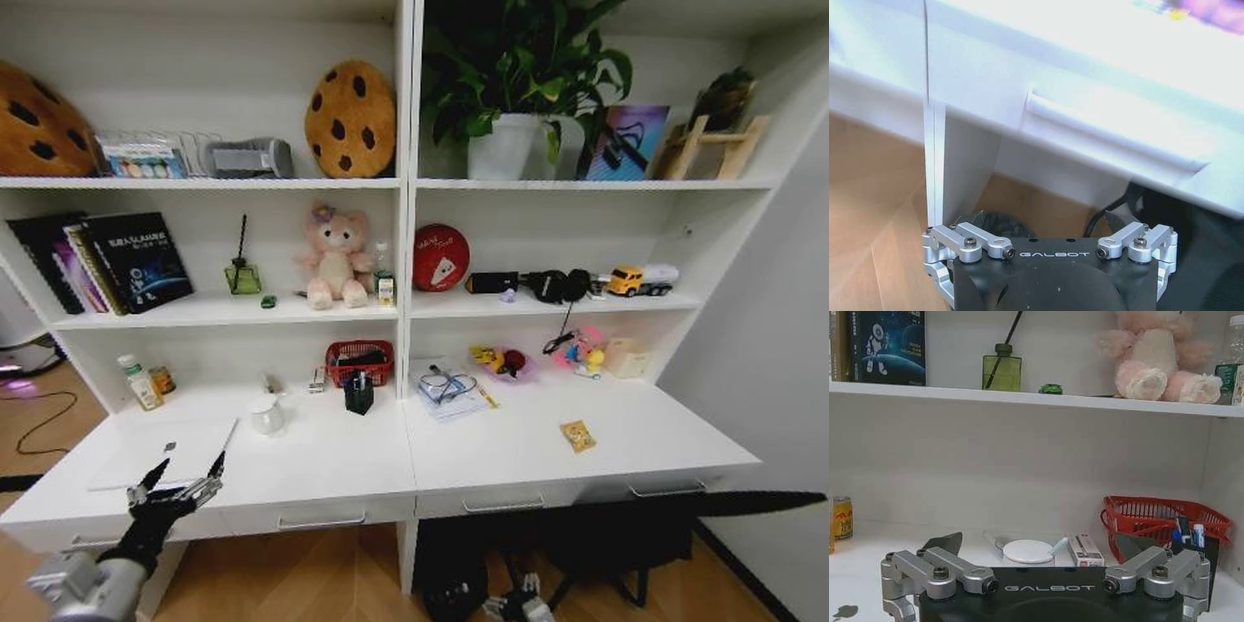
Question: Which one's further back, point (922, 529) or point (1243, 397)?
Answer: point (922, 529)

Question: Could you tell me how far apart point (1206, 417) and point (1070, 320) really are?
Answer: 39 cm

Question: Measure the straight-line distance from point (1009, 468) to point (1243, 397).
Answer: 49 cm

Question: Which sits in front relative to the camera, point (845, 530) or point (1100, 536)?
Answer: point (845, 530)

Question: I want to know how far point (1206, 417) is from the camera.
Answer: 79 cm

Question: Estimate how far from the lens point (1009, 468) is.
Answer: 80 cm

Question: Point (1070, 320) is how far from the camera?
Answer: 74 cm

